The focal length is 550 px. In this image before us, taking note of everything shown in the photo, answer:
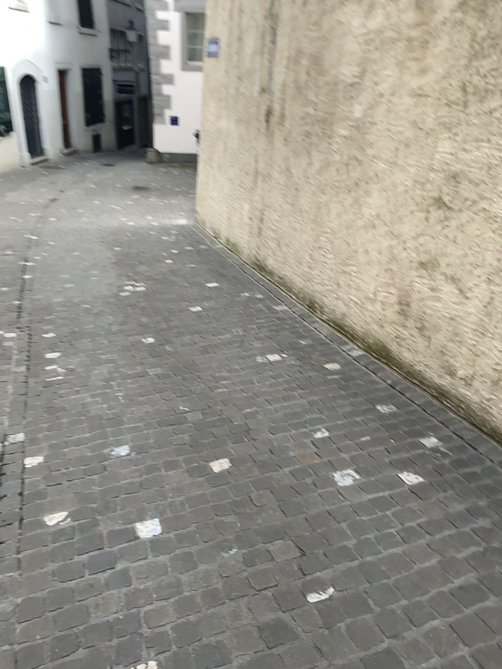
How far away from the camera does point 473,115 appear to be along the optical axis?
257cm

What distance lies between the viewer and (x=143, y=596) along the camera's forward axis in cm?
185

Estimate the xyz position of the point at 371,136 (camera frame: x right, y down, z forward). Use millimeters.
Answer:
(763, -1205, 3492)

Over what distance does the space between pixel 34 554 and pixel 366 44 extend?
3337mm

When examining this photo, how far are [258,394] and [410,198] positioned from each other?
142cm

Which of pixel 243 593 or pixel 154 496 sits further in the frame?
pixel 154 496

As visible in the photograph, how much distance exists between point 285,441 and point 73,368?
5.61ft

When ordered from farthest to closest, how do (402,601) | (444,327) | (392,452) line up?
(444,327) > (392,452) > (402,601)

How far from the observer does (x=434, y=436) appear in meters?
2.74

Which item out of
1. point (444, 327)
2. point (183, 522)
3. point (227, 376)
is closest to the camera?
point (183, 522)

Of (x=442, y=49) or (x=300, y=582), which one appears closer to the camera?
(x=300, y=582)

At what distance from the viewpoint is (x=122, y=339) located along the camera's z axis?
4.22 meters

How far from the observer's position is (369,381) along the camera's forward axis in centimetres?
338

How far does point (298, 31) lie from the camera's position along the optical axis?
4.51m

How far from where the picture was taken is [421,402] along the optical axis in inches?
121

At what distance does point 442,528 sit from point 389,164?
6.94ft

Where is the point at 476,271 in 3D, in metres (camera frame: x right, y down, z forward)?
(1.06, -0.26, 2.60)

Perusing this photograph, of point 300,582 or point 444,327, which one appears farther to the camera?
point 444,327

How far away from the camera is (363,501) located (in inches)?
89.7

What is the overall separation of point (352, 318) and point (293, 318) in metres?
0.81

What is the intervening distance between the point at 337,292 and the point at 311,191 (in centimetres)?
91

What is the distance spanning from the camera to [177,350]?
13.1ft

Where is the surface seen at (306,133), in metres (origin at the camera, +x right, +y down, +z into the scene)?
(0.45, -1.57, 4.48)
